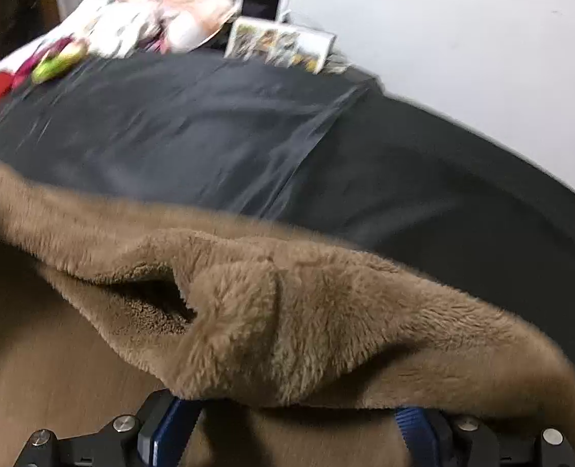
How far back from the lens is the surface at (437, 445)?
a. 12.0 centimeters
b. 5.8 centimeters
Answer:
b.
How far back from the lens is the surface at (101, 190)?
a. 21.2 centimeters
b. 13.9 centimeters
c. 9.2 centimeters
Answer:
a.
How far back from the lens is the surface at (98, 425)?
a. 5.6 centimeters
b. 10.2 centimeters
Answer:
b.
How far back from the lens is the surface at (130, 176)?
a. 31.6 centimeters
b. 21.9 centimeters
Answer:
b.
